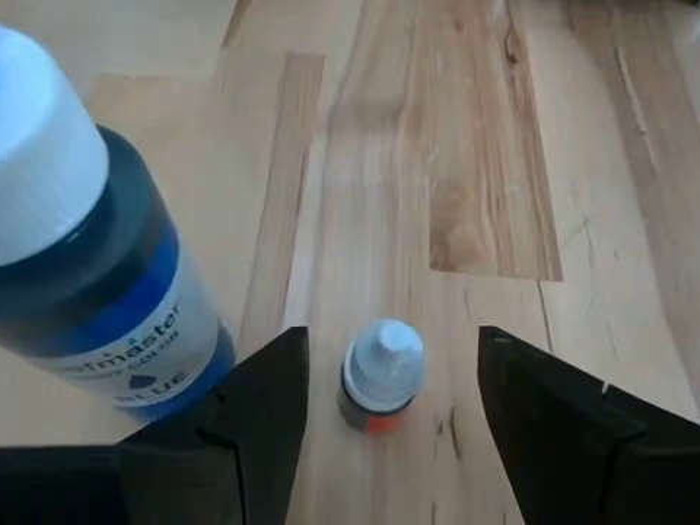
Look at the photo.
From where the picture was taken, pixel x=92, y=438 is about 4.8 in away.
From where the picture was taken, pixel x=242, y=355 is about 5.3 in away.
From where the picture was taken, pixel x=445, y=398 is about 5.2 in away.
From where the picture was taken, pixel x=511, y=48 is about 8.1 in away.
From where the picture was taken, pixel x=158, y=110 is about 7.1 in away.
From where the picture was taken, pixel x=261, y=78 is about 7.5 in away.
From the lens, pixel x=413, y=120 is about 7.2 in away.
